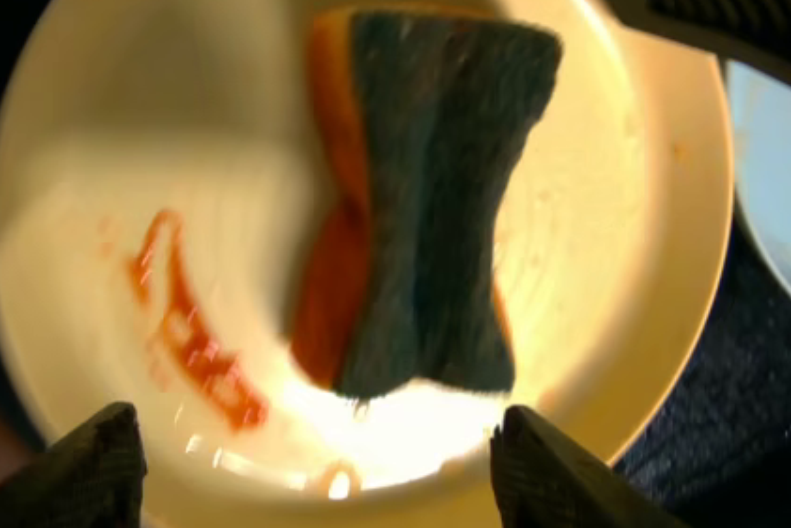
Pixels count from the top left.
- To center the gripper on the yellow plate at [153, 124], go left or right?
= left
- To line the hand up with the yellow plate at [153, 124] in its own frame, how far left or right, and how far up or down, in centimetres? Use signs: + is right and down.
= [-3.9, -2.9]
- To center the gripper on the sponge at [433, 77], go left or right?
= right
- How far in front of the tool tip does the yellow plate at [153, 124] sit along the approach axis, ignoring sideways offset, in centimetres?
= 7.0
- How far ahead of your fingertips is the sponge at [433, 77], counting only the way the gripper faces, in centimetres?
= 5.7
